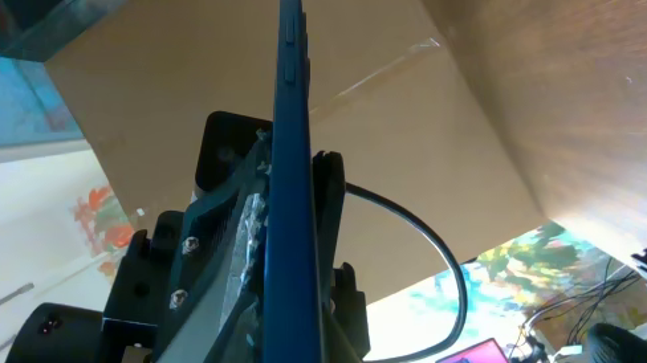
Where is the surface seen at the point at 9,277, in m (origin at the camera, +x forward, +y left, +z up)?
(2.366, 1.796, -0.553)

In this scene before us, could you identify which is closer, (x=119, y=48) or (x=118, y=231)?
(x=119, y=48)

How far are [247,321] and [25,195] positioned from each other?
284.4 cm

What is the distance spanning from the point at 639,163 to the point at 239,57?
0.631 metres

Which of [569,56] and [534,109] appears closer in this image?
[569,56]

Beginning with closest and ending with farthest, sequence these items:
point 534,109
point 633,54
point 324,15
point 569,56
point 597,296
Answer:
point 633,54
point 569,56
point 534,109
point 324,15
point 597,296

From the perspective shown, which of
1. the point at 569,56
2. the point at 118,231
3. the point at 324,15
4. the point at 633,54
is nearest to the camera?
the point at 633,54

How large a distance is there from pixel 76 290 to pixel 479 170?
112.11 inches

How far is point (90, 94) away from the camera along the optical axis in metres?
0.851

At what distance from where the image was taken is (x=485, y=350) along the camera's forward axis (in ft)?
7.181

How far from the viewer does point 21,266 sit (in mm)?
2436

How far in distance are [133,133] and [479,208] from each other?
0.697 meters

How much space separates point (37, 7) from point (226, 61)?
51.9 cm

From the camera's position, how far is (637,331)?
195.0cm

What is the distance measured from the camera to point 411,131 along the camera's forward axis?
80.3 cm

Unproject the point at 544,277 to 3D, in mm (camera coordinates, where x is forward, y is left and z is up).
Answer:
(2233, -1092, -474)

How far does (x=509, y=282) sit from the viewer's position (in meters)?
2.279

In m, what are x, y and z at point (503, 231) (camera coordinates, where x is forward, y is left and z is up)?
(0.828, -0.332, -0.091)

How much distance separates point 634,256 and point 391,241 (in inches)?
16.58

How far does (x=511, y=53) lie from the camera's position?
20.76 inches

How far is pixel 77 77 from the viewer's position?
33.35 inches

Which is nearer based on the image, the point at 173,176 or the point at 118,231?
the point at 173,176

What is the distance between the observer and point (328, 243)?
0.122 meters
